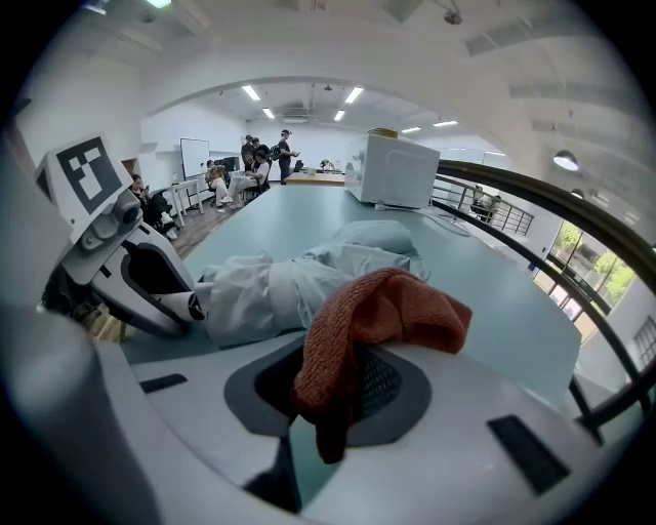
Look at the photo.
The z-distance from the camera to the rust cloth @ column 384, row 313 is 8.9 cm.
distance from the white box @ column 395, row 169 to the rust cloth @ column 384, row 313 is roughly 56.9 cm
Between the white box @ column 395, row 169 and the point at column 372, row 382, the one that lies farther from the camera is the white box @ column 395, row 169.
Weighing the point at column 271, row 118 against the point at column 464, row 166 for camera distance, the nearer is the point at column 464, row 166.
